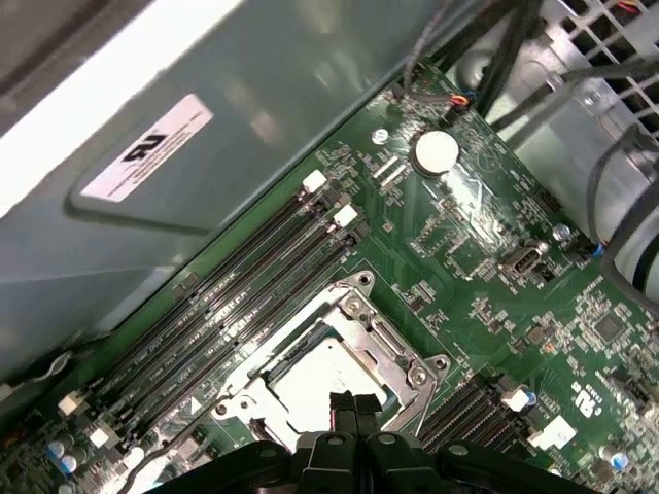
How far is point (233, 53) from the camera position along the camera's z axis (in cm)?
7.9

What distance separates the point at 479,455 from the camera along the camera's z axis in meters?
0.100

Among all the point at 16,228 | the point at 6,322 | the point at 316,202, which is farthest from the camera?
the point at 316,202

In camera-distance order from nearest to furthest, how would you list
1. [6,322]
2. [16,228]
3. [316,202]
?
[16,228] < [6,322] < [316,202]

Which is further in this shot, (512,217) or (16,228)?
(512,217)

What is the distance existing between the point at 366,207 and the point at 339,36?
9.4 cm

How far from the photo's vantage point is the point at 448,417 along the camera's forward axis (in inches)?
7.75

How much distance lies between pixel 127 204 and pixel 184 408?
13.2 centimetres

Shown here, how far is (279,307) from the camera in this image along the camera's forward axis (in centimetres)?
19.6

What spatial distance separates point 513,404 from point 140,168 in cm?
17.8

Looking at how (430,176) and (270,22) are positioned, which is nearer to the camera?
(270,22)

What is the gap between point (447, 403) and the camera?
19.8 centimetres

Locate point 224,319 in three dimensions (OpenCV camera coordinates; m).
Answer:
(-0.050, 0.032, 0.195)

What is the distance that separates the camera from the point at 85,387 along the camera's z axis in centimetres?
18.4

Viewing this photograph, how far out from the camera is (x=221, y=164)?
5.01 inches

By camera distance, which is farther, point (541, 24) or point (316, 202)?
point (541, 24)

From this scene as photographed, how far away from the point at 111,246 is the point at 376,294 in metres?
0.122

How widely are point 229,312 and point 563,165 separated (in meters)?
0.189

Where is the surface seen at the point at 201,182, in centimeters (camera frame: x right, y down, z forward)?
(-4.0, -2.2, 12.8)

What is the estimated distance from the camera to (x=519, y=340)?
0.199m

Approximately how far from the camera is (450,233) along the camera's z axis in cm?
19.9

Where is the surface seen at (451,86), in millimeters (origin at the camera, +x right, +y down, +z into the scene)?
(60, -81, 198)

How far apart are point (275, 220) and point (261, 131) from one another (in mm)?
69
